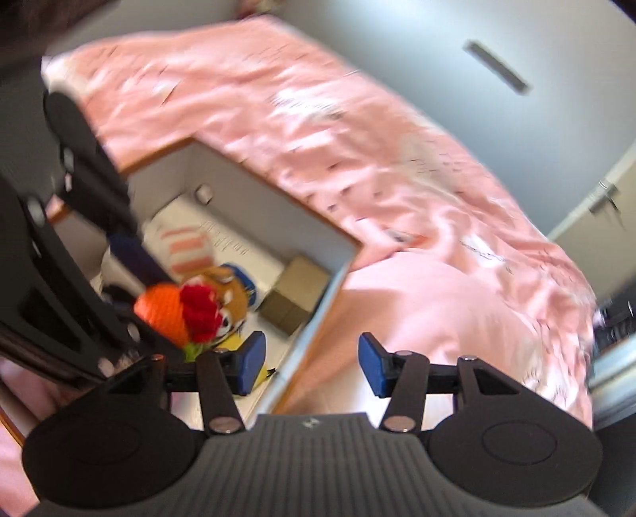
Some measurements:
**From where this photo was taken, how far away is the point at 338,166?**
Somewhere near 50.8 cm.

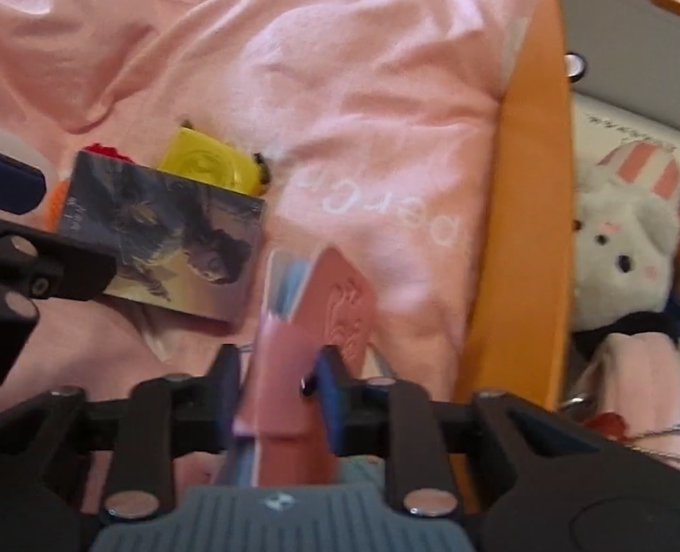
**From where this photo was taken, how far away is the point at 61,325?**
Somewhere near 17.8 cm.

